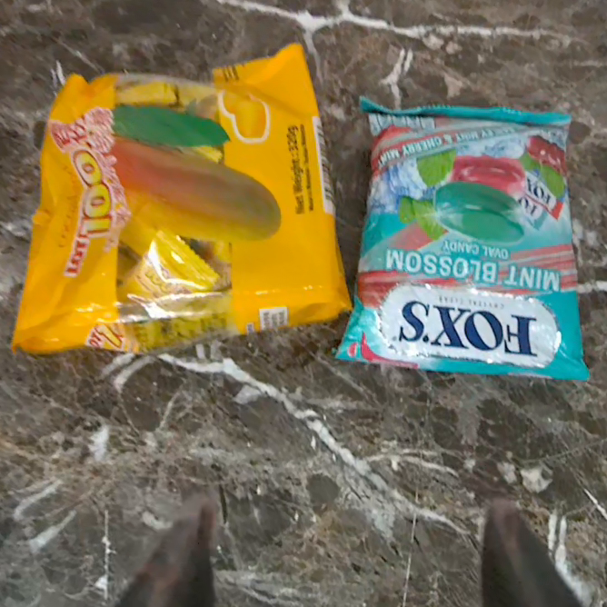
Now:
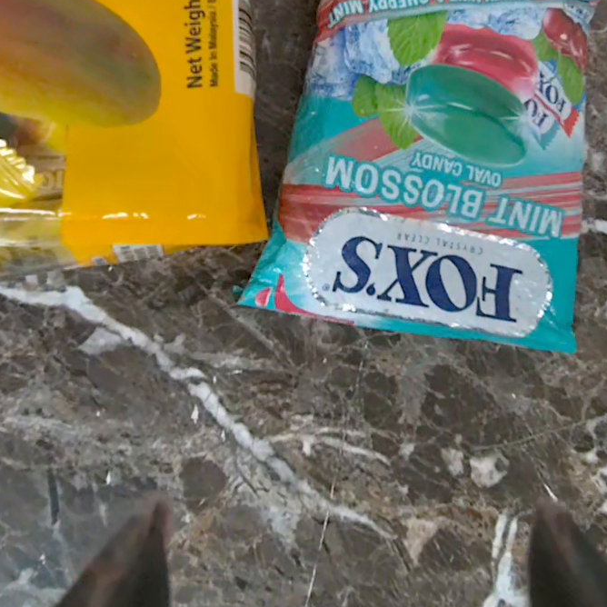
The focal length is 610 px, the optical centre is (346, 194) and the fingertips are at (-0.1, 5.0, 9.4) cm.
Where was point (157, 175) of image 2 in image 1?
[283, 265]
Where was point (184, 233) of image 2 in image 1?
[302, 298]
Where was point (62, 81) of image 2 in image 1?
[227, 218]
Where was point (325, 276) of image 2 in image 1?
[392, 330]
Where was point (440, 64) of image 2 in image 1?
[455, 182]
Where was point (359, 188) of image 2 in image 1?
[409, 268]
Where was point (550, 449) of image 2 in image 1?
[585, 460]
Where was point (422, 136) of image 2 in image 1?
[448, 230]
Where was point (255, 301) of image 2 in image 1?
[348, 353]
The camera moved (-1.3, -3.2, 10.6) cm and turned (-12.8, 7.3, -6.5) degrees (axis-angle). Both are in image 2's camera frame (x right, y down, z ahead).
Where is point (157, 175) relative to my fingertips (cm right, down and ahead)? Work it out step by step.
Same point in image 1: (283, 265)
Lens distortion: small, but non-square pixels can throw off triangulation
Depth by eye ≈ 16.6 cm
Right of the camera = (x - centre x) · depth / focal length = (157 - 346) · 16.6 / 610 = -5.1 cm
Down from the camera = (y - centre y) · depth / focal length = (175 - 194) · 16.6 / 610 = -0.5 cm
From the fingertips = (right, down, depth) - fingertips = (-5.1, -0.5, 16.6) - (-0.1, 5.0, 9.4) = (-5.0, -5.5, 7.2) cm
Is that point where the fingertips would close? no
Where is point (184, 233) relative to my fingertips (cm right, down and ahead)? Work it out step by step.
Same point in image 1: (302, 298)
Lens distortion: small, but non-square pixels can throw off triangulation
Depth by eye ≈ 16.7 cm
Right of the camera = (x - centre x) · depth / focal length = (184 - 346) · 16.7 / 610 = -4.4 cm
Down from the camera = (y - centre y) · depth / focal length = (233 - 194) · 16.7 / 610 = 1.1 cm
From the fingertips = (right, down, depth) - fingertips = (-4.4, 1.1, 16.7) - (-0.1, 5.0, 9.4) = (-4.3, -3.9, 7.3) cm
Is that point where the fingertips would close? no
